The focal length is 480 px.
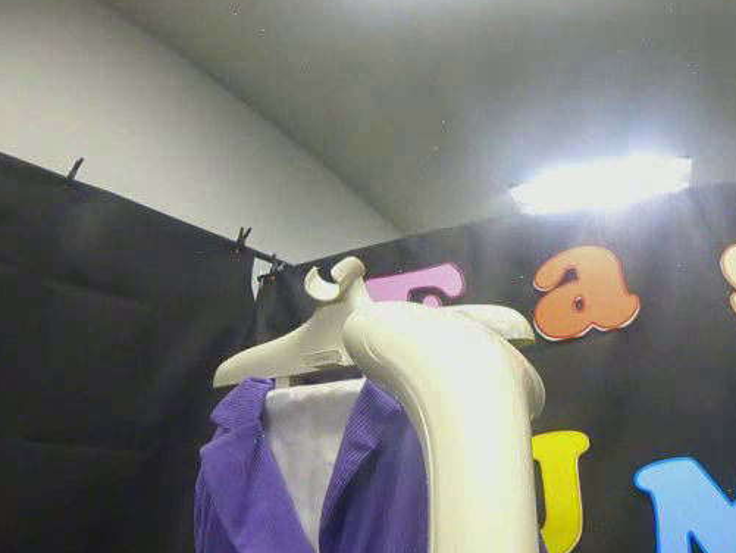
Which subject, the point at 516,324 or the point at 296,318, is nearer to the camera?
the point at 516,324

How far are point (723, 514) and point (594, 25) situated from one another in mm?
2465

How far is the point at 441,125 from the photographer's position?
2.855 m

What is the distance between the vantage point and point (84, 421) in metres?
0.843

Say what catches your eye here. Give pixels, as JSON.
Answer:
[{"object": "single white hanger", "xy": [304, 350]}]

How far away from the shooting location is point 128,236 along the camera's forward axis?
118.3 cm

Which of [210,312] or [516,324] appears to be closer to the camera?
[516,324]

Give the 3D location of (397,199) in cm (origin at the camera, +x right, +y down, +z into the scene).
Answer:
(19.6, -65.9, 354.6)

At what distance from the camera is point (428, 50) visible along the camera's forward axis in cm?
233.6

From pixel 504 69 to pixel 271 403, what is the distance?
2524mm

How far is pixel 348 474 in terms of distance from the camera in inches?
13.70

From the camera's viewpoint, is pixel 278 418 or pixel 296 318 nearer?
pixel 278 418

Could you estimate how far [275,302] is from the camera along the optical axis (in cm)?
141.5

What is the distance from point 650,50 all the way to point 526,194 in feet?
4.687

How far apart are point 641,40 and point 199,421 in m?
2.670

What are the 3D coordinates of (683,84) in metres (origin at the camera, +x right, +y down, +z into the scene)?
(1.616, -1.365, 2.092)

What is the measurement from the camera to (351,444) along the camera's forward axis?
36.1cm

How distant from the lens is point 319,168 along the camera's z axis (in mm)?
3209
